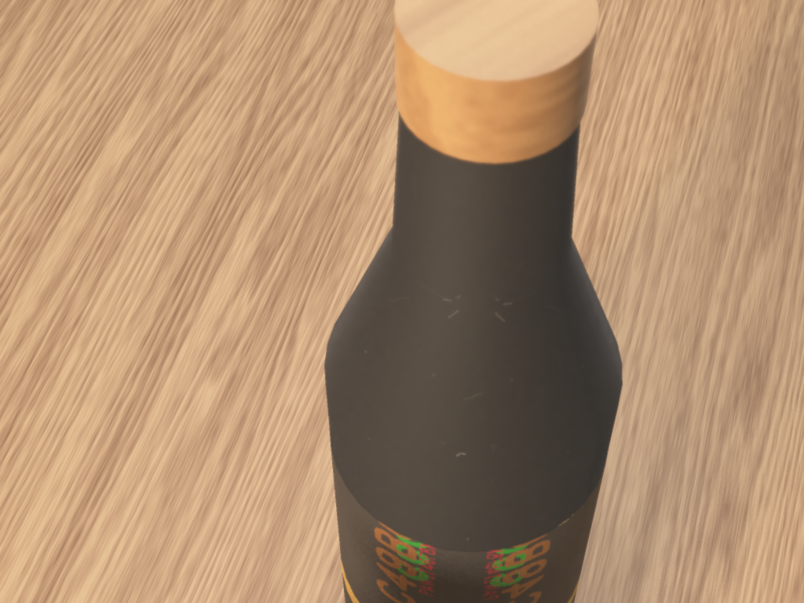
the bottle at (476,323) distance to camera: 0.235 meters.
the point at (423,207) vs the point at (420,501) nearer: The point at (423,207).
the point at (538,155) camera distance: 0.207 meters.
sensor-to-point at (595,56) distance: 0.526 meters.
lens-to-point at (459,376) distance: 0.242 meters.
